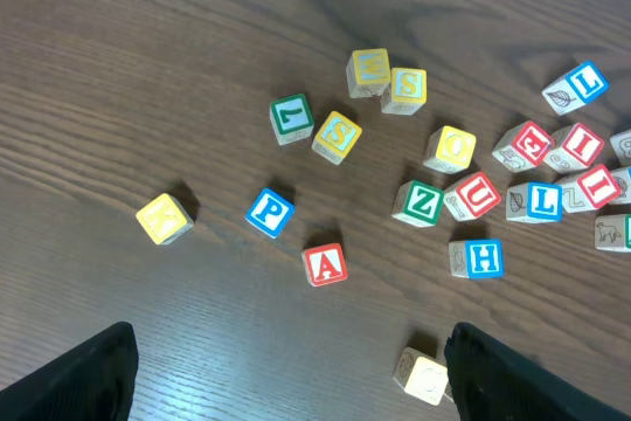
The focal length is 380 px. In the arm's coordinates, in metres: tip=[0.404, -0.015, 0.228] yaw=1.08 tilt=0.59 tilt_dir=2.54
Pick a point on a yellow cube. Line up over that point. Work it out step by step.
Yellow cube: at (337, 136)
Going straight down, the gripper lands at: (267, 284)
Error right in the image ≈ 0.056 m
Error up in the image ≈ 0.123 m
Image right, in the arm's axes = (cos(yaw), sin(yaw)) = (cos(1.08), sin(1.08)) = (0.471, 0.882)
Image up, in the arm's axes = (-sin(yaw), cos(yaw)) = (-0.882, 0.471)
Move = error right * image right + error up * image up = 0.056 * (0.471, 0.882) + 0.123 * (-0.882, 0.471) = (-0.082, 0.107) m
Goal = tip + move = (0.404, -0.015) + (-0.082, 0.107) = (0.322, 0.092) m
Distance to move = sqrt((-0.082)^2 + 0.107^2) = 0.135 m
Lined up before moving (within 0.02 m)? 0.135 >= 0.02, so no
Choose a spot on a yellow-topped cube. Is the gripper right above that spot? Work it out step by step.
Yellow-topped cube: at (368, 69)
Going straight down, the gripper lands at: (267, 284)
Error right in the image ≈ 0.082 m
Error up in the image ≈ 0.181 m
Image right, in the arm's axes = (cos(yaw), sin(yaw)) = (cos(1.08), sin(1.08)) = (0.471, 0.882)
Image up, in the arm's axes = (-sin(yaw), cos(yaw)) = (-0.882, 0.471)
Move = error right * image right + error up * image up = 0.082 * (0.471, 0.882) + 0.181 * (-0.882, 0.471) = (-0.121, 0.158) m
Goal = tip + move = (0.404, -0.015) + (-0.121, 0.158) = (0.283, 0.143) m
Distance to move = sqrt((-0.121)^2 + 0.158^2) = 0.199 m
Lined up (within 0.02 m)? 0.199 >= 0.02, so no
